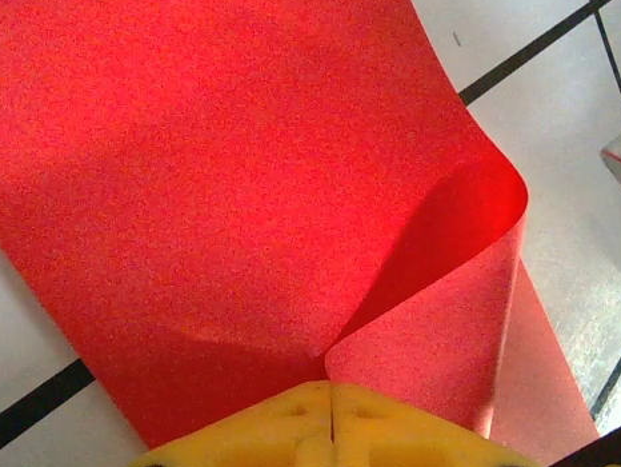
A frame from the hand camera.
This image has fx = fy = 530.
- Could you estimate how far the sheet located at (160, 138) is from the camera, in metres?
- 0.083 metres
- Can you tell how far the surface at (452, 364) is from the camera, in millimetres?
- 115 millimetres
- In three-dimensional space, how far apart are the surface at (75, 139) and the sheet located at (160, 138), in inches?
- 0.5 inches
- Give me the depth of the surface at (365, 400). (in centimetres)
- 8.4 centimetres
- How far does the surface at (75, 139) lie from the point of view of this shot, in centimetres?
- 7.6 centimetres
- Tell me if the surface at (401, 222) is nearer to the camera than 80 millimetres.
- nope
